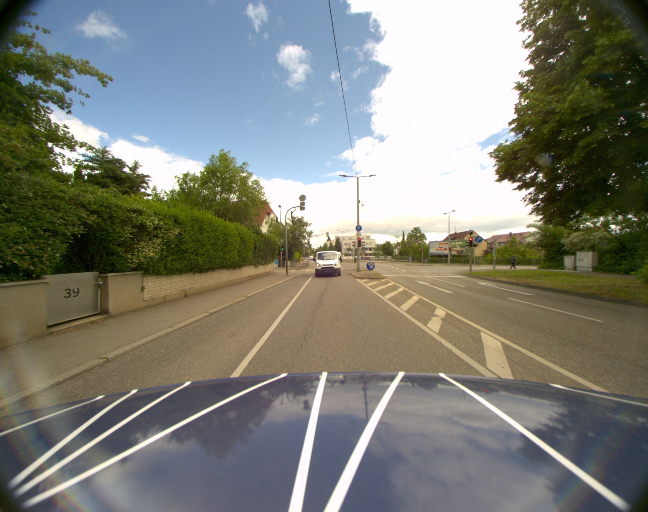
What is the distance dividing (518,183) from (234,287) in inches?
671

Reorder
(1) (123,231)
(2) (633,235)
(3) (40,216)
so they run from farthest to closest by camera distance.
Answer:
(2) (633,235), (1) (123,231), (3) (40,216)

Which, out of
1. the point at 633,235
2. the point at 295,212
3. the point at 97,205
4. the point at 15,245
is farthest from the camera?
the point at 295,212

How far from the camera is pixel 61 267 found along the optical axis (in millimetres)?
5348

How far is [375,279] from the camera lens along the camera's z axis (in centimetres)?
1353

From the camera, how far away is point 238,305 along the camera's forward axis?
8.10 m

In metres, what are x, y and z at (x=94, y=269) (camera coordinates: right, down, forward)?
(-5.68, 0.27, 5.60)

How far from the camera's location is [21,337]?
13.2 ft

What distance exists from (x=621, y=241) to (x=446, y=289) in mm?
15373

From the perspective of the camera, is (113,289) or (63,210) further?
(113,289)

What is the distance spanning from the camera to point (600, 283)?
9.67 metres

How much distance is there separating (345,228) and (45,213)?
59366 mm

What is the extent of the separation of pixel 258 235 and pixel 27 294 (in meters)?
13.6

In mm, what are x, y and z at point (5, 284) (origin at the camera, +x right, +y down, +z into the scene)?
(-5429, 448, 3867)

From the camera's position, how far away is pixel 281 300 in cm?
898

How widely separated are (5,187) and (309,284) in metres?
11.0

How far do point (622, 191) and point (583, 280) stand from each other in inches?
158

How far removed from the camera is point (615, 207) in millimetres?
8750

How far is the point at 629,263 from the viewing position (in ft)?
44.8

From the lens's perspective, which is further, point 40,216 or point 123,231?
point 123,231

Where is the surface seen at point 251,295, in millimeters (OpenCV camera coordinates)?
(-3218, 1596, 9912)

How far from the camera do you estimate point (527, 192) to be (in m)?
11.2

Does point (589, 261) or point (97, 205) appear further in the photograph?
point (589, 261)
